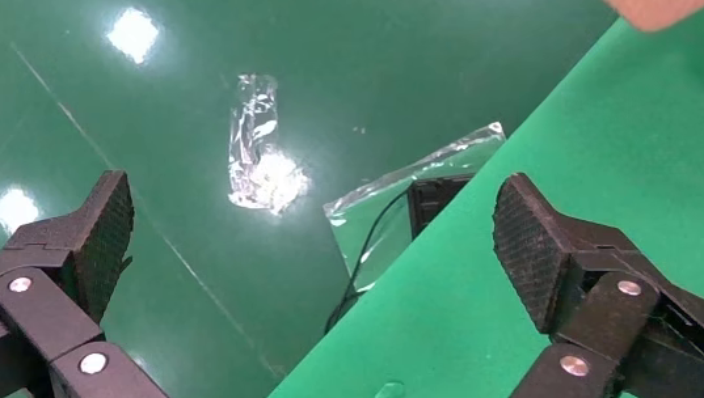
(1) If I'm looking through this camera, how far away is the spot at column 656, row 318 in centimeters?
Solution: 11.6
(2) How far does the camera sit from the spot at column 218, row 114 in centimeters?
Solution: 39.9
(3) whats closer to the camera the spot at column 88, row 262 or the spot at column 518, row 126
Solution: spot at column 88, row 262
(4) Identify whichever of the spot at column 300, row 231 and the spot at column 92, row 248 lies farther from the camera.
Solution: spot at column 300, row 231
